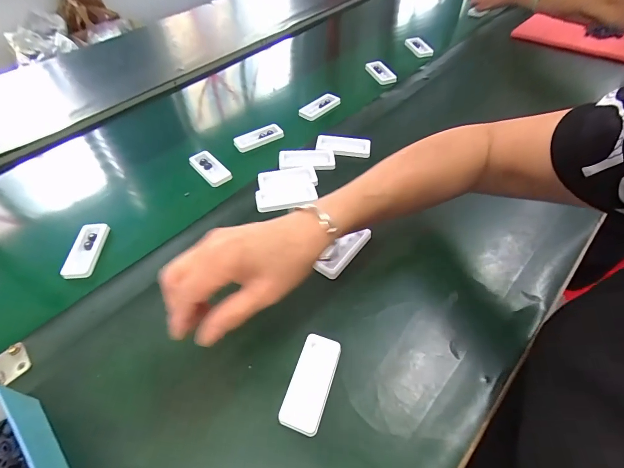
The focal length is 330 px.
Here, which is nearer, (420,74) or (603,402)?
(603,402)

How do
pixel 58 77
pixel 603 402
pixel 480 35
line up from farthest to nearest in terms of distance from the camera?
1. pixel 58 77
2. pixel 480 35
3. pixel 603 402

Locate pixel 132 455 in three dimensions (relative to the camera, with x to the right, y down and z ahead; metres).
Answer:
(-0.169, 0.208, 0.299)

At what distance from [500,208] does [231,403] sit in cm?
40.3

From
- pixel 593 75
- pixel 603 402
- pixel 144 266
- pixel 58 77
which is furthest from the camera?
pixel 58 77

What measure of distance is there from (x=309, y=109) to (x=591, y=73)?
2.500 ft

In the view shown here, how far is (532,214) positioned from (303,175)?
1.001 feet

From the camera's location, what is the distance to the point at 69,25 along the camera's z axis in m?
2.082

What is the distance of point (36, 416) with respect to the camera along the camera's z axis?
28.5 centimetres

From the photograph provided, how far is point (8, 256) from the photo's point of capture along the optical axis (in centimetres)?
64.7

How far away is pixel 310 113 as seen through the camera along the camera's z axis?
648 millimetres

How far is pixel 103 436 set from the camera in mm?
304

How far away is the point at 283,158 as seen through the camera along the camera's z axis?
524 millimetres

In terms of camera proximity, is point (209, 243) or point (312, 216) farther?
point (312, 216)

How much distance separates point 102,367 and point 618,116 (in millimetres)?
511

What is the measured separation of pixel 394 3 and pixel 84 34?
6.976ft

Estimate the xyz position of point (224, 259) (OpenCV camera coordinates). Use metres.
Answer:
(-0.062, 0.018, 0.225)

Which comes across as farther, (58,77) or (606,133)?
(58,77)

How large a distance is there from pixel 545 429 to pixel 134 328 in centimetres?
39.4

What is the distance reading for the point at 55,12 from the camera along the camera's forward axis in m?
2.010

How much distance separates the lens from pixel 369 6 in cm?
112.7

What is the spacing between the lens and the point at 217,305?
0.241 metres

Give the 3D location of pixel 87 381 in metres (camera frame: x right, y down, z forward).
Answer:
(-0.238, 0.155, 0.332)
